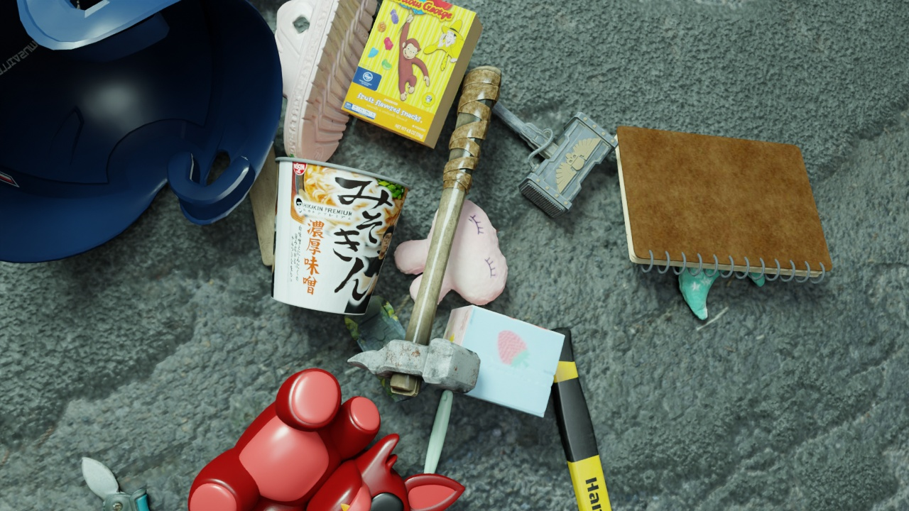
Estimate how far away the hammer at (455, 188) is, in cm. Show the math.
Opposite edges: (476, 66), (447, 390)
Real size parallel to the image plane ≈ 29.6 cm
Size in pixels = √((476 − 447)² + (390 − 66)²) = 325 px
Focal length ≈ 650 px
Distance from the camera = focal length × real size ÷ size in pixels = 650 × 29.6 ÷ 325 = 59.2 cm
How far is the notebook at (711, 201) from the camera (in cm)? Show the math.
Opposite edges: (621, 196), (819, 216)
Real size parallel to the image plane ≈ 21.3 cm
Size in pixels = √((819 − 621)² + (216 − 196)²) = 199 px
Distance from the camera = focal length × real size ÷ size in pixels = 650 × 21.3 ÷ 199 = 69.6 cm
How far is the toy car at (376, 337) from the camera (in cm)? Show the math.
Opposite edges: (356, 315), (407, 399)
Real size parallel to the image plane ≈ 9.5 cm
Size in pixels = √((407 − 356)² + (399 − 315)²) = 98 px
Distance from the camera = focal length × real size ÷ size in pixels = 650 × 9.5 ÷ 98 = 63.0 cm
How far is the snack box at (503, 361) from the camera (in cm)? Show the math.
Opposite edges: (443, 335), (556, 369)
Real size parallel to the image plane ≈ 11.1 cm
Size in pixels = √((556 − 443)² + (369 − 335)²) = 118 px
Distance from the camera = focal length × real size ÷ size in pixels = 650 × 11.1 ÷ 118 = 61.1 cm
